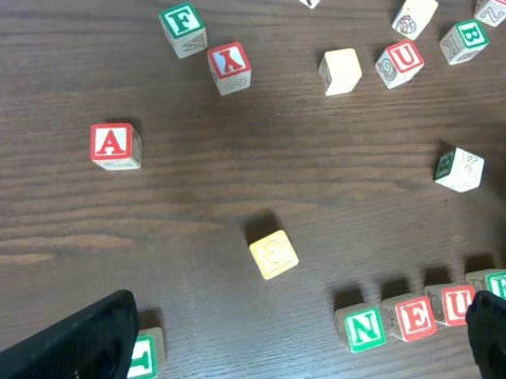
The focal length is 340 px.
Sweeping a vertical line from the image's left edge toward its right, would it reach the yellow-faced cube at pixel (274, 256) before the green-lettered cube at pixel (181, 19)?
no
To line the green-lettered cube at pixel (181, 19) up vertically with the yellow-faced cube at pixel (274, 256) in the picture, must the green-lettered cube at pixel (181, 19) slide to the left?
no
